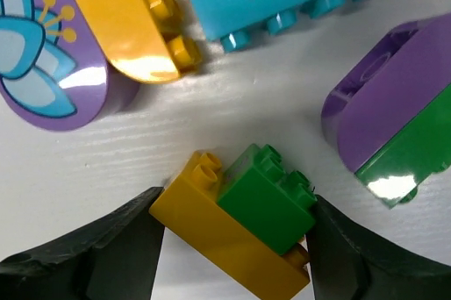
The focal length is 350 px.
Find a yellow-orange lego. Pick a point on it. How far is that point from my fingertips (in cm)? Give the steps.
Where the fingertips would meet: at (234, 199), depth ≈ 14.9 cm
Yellow-orange lego: at (187, 208), depth ≈ 12.2 cm
Forward = object depth - fingertip depth = 12.2 - 14.9 = -2.7 cm
Right of the fingertips ≈ -1.5 cm
Down from the fingertips ≈ 0.0 cm
Straight-line distance = sqrt(forward^2 + right^2 + down^2) = sqrt((-2.7)^2 + (-1.5)^2 + 0.0^2) = 3.1 cm
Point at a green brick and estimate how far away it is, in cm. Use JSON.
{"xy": [270, 201], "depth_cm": 12.0}
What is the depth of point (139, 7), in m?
0.10
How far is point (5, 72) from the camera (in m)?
0.11
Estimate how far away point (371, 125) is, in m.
0.11
